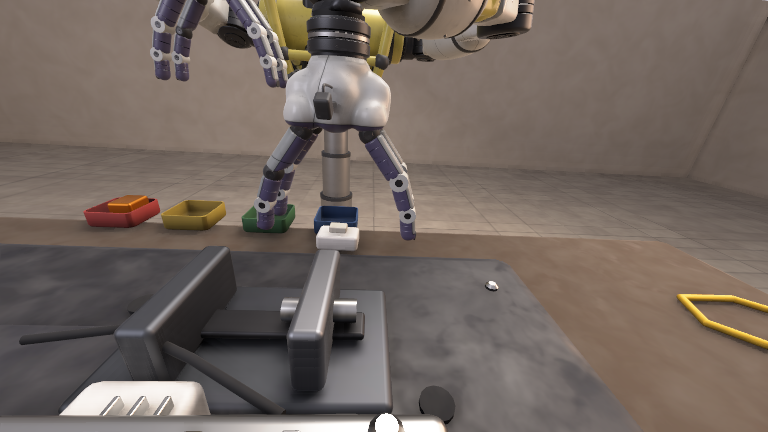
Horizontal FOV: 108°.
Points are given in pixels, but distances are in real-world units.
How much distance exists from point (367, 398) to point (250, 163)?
174.31 inches

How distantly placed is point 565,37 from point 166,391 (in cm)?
550.8

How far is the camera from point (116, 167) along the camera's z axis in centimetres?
348.3

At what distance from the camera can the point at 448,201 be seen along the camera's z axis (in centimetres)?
308.2

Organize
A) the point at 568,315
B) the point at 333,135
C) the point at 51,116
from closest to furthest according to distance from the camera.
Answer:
the point at 568,315
the point at 333,135
the point at 51,116

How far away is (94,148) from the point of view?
4.321 metres

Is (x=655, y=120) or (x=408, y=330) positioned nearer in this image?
(x=408, y=330)

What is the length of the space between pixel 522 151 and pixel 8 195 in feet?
20.262

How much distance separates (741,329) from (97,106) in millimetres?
6361

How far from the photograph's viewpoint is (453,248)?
51.2 cm

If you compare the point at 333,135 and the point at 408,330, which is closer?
the point at 408,330

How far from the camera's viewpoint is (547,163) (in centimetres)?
482.7

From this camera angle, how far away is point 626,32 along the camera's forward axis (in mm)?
4088

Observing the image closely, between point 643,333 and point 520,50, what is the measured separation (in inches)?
192.13

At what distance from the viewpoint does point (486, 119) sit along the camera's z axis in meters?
4.496

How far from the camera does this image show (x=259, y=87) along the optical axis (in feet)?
13.721

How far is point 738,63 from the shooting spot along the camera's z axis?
431.5cm

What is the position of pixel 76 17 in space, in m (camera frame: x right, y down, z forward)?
(-4.124, -2.662, 3.759)

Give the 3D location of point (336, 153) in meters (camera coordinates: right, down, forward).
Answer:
(-0.204, -0.269, 1.205)

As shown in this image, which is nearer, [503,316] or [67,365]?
[67,365]

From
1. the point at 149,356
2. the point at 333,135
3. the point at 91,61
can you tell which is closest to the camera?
the point at 149,356

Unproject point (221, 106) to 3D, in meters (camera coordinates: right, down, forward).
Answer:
(-2.472, -1.666, 4.264)

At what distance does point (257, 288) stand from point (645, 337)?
450mm
